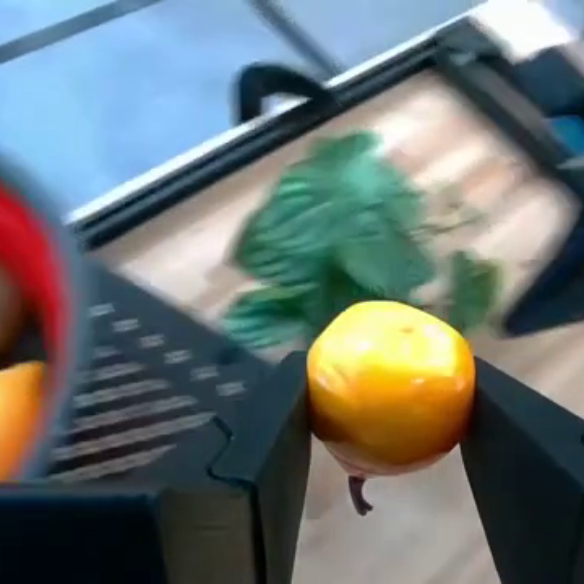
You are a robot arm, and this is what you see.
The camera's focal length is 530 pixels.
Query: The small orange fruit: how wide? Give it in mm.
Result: 30
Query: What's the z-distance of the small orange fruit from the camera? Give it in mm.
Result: 83
